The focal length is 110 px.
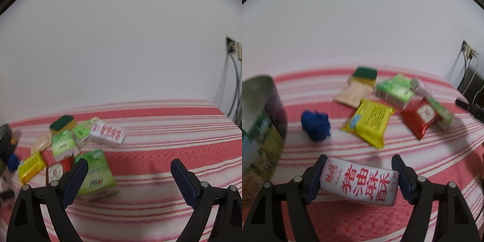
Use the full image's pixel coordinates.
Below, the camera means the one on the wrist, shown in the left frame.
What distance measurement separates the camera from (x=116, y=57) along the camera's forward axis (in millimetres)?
330

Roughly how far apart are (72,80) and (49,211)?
40.1 centimetres

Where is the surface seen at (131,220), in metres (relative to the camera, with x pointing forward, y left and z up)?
(0.113, -0.011, -0.133)

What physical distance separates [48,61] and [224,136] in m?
0.598

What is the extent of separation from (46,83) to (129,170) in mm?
423

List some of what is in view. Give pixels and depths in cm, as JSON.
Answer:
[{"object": "green packet", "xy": [98, 173], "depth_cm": 15.7}, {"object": "striped cloth", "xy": [165, 145], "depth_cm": 22.4}]

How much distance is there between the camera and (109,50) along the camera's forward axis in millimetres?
316

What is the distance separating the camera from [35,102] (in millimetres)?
410

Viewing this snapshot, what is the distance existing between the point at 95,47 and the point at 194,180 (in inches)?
15.42

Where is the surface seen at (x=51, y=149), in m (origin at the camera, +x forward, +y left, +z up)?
(0.251, 0.178, -0.068)

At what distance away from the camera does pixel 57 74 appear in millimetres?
353

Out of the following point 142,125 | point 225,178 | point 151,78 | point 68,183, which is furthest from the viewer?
point 151,78

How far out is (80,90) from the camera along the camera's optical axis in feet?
1.280

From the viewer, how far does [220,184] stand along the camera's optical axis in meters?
0.120

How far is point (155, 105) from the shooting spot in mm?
379

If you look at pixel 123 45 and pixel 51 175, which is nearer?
pixel 51 175

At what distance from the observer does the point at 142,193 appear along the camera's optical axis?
5.79 inches

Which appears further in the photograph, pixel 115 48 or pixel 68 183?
pixel 115 48
